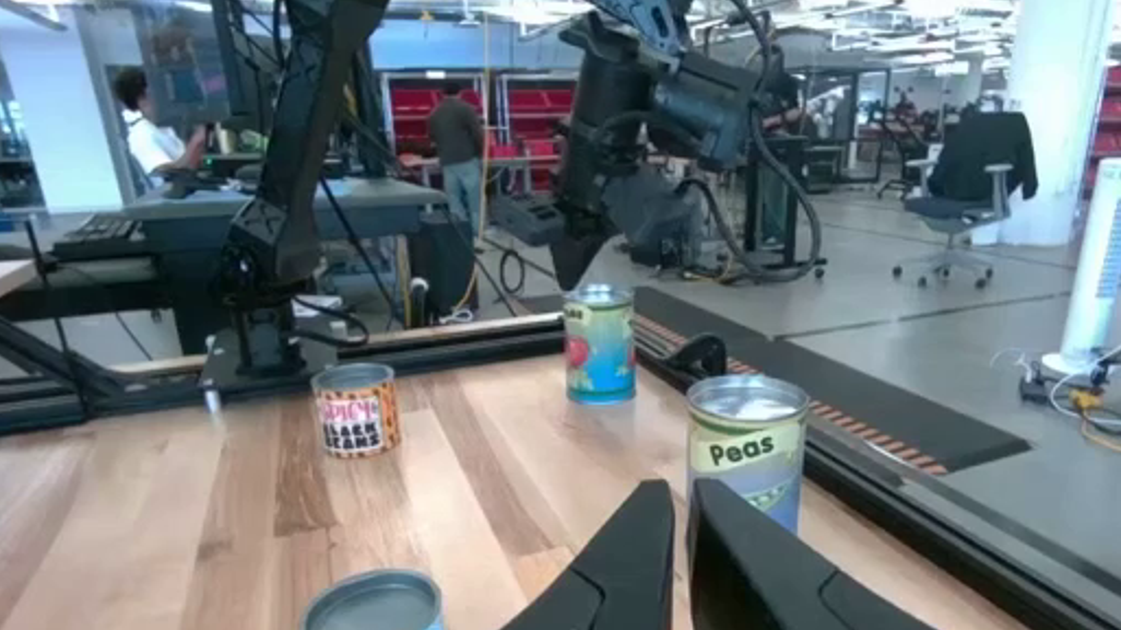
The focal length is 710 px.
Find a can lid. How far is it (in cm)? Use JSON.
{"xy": [752, 399], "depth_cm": 39.6}
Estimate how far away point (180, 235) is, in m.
1.027
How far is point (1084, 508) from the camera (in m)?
2.039
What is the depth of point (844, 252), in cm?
519.0
